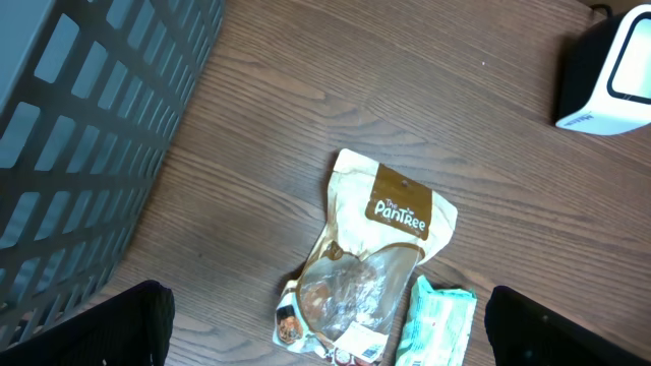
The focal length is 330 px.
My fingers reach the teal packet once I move 12 centimeters right, 24 centimeters down and 18 centimeters forward.
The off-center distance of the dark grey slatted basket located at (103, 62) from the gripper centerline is 11 centimeters left.
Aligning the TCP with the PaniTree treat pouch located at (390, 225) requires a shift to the right.
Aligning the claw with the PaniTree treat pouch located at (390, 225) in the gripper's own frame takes 6 centimeters right and 11 centimeters down.
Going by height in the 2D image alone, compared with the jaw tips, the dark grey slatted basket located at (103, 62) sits higher.
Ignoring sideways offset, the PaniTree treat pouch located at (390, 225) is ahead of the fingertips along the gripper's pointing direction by 21 centimeters.
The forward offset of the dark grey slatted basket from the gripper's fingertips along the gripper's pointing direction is 10 centimeters.
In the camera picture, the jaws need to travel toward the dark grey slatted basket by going up.
